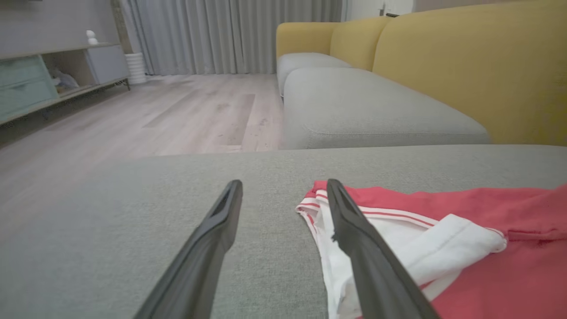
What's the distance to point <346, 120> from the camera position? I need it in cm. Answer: 58.2
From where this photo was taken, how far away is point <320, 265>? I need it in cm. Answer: 18.6
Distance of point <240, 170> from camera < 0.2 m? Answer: no
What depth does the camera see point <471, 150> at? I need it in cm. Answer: 38.9
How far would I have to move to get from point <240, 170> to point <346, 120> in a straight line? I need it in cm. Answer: 37.3
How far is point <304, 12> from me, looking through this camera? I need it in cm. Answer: 302.1
